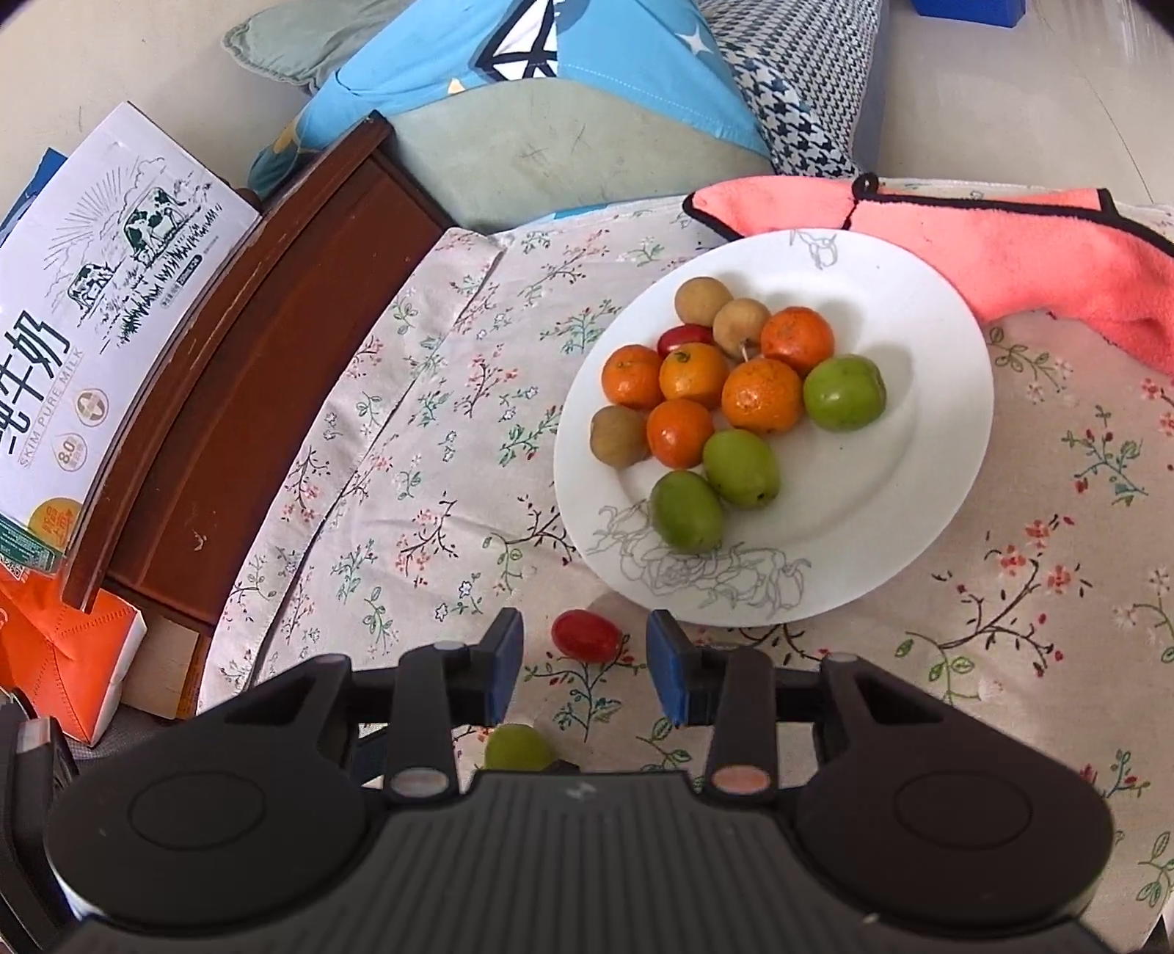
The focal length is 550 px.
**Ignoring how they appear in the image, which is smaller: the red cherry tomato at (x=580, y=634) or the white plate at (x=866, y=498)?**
The red cherry tomato

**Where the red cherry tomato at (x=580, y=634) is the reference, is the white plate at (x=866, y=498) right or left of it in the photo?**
Right

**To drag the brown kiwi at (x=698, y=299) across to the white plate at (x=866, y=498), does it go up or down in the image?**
Down

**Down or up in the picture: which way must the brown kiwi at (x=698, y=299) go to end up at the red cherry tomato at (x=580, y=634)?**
Down

